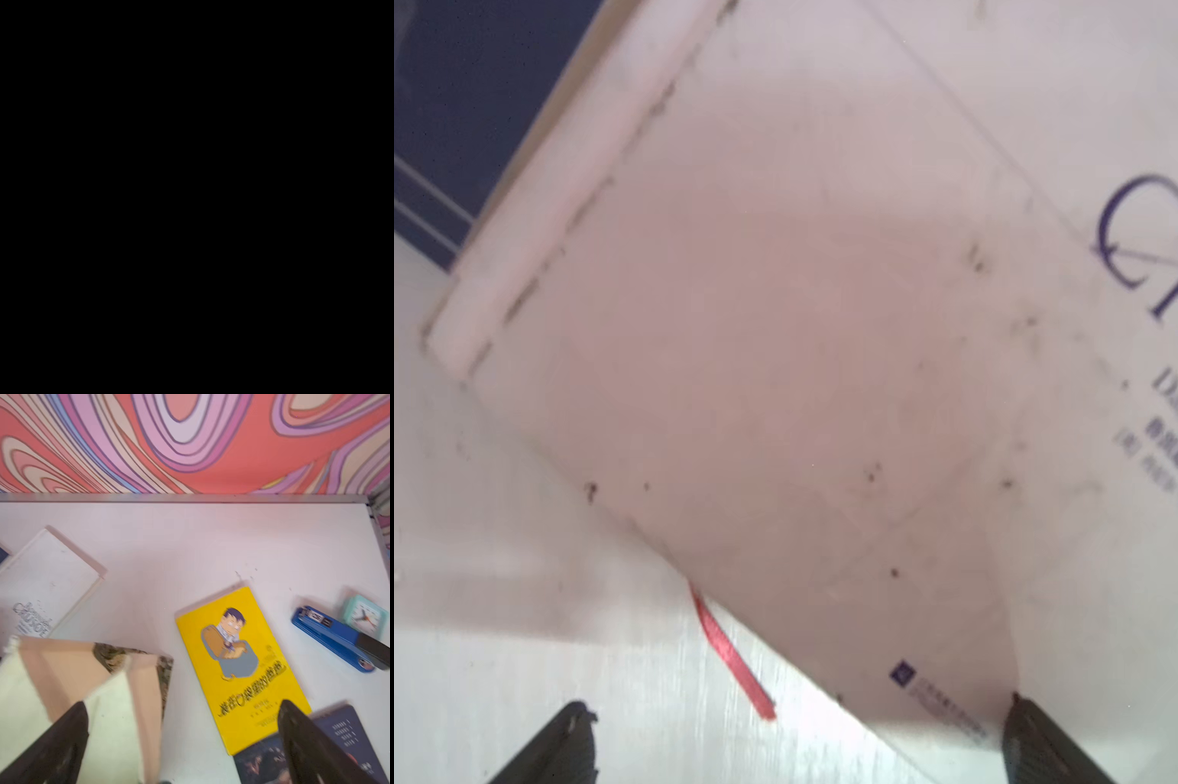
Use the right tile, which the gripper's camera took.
Q1. How far forward must the end effector still travel before its fingertips draw even with the white book @ (851, 350)? Measure in cm.
A1. 1.9 centimeters.

Q2. How far do I shift left or right to line up with the white book @ (851, 350)? Measure in cm.
A2. Right 1.0 centimeters.

